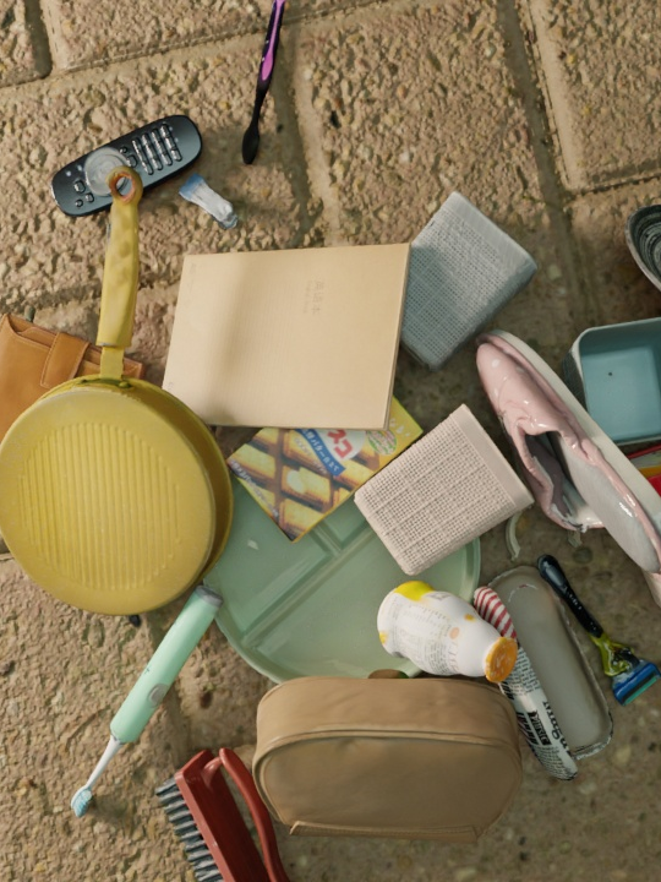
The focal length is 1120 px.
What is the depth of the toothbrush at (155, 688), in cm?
92.1
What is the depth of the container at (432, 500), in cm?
87.0
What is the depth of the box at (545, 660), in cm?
88.7
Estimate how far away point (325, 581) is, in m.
0.92
